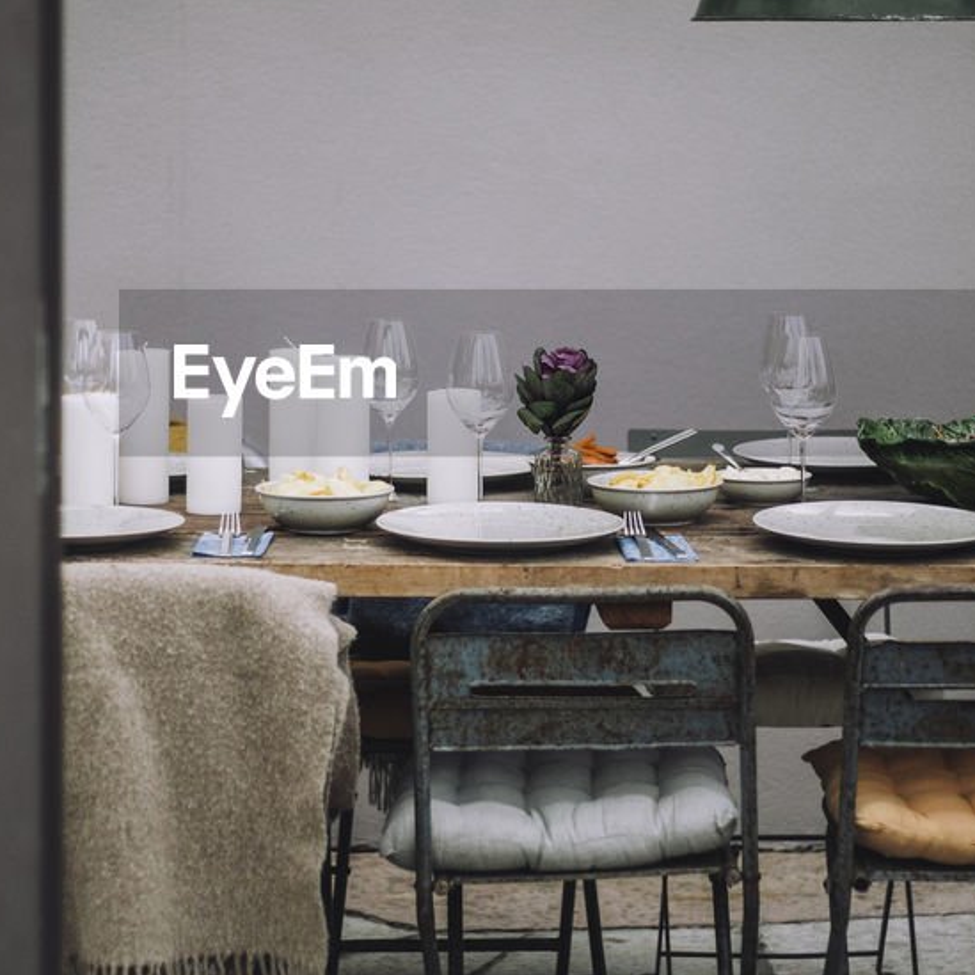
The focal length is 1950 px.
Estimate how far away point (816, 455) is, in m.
3.381
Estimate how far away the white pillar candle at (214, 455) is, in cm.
289.8
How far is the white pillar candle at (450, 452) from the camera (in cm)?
293.8
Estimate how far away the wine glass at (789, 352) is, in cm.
293.4
